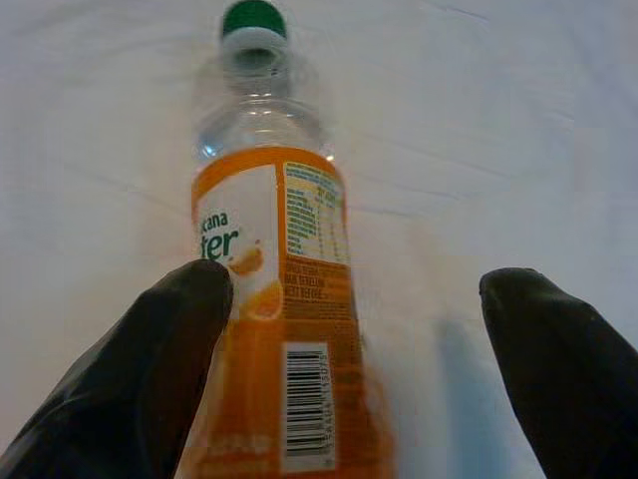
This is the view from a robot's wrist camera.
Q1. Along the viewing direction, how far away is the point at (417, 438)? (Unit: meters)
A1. Approximately 0.124 m

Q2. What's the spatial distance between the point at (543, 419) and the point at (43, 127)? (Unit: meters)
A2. Approximately 0.198 m

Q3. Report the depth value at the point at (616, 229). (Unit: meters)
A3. Approximately 0.160 m

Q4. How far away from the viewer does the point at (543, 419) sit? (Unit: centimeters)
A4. Approximately 7.3 cm

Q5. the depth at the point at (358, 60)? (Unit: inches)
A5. Approximately 7.6 in

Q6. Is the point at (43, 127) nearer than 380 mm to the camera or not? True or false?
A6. True

